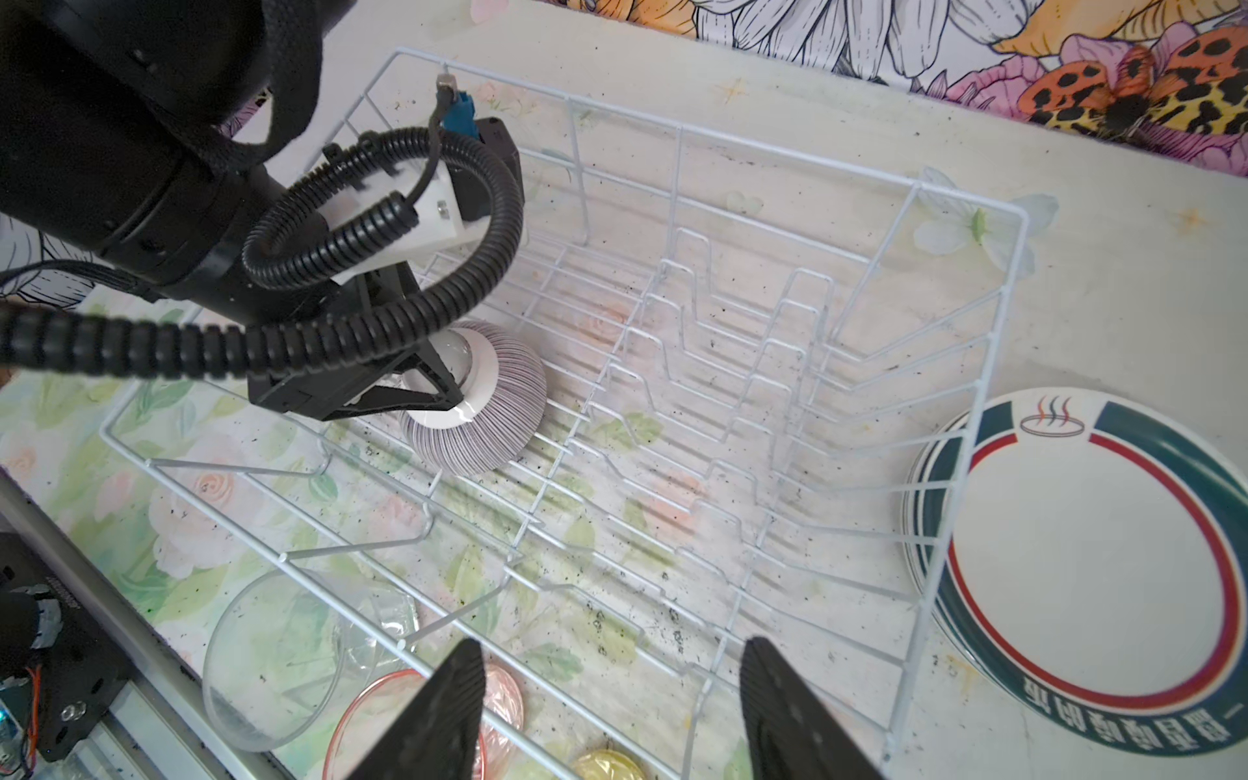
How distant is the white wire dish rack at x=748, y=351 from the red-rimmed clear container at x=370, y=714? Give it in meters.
0.370 metres.
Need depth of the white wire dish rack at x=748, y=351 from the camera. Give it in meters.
0.348 metres.
